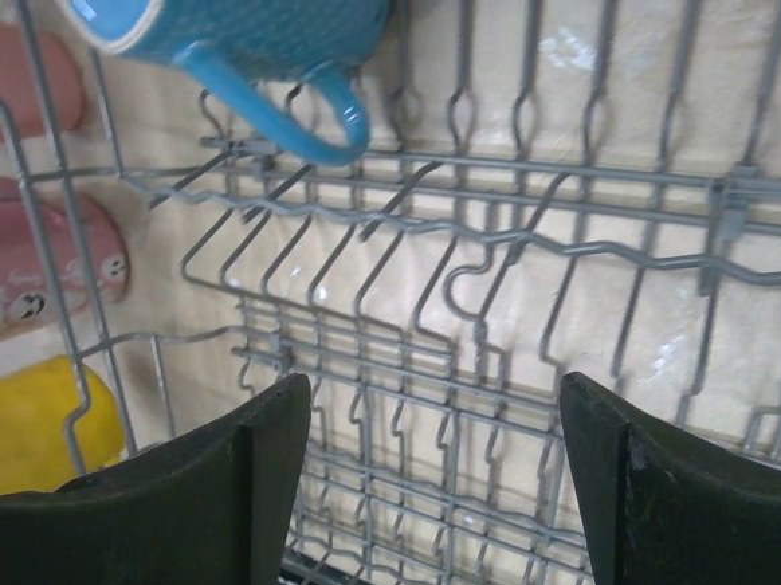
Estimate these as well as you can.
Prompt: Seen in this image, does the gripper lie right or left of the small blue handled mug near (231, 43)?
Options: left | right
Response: right

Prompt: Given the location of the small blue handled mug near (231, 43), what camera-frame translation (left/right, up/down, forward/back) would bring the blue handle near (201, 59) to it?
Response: right: 8 millimetres; up: 7 millimetres; forward: 3 millimetres

